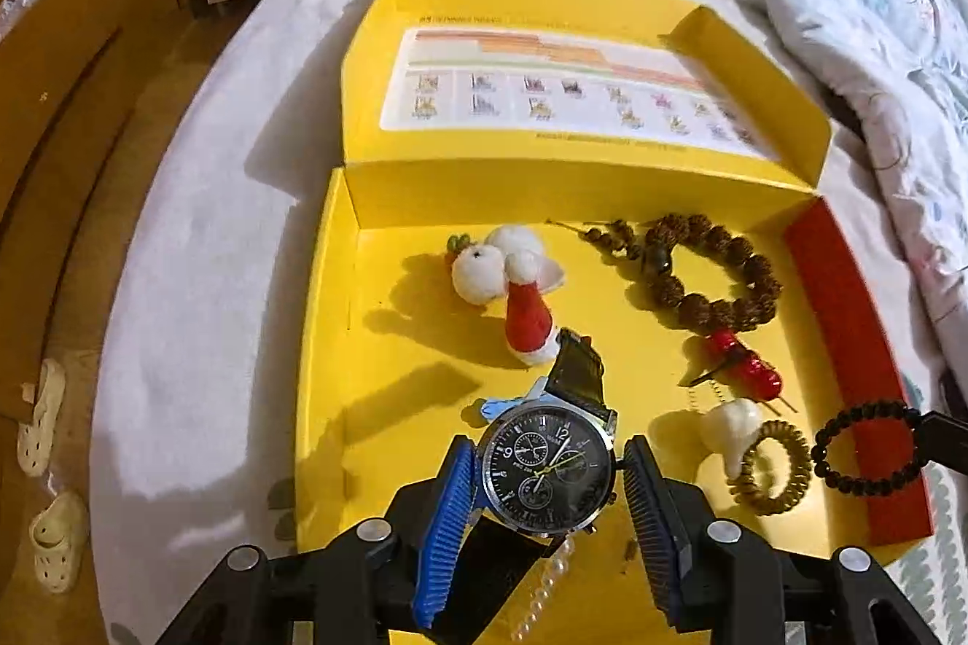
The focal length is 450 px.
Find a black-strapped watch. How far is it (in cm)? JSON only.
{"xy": [546, 466], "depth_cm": 11.3}
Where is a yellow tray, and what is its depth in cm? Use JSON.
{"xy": [400, 364], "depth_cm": 22.8}
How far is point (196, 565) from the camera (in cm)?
16.2
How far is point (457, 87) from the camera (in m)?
0.263
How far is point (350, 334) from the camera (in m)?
0.230
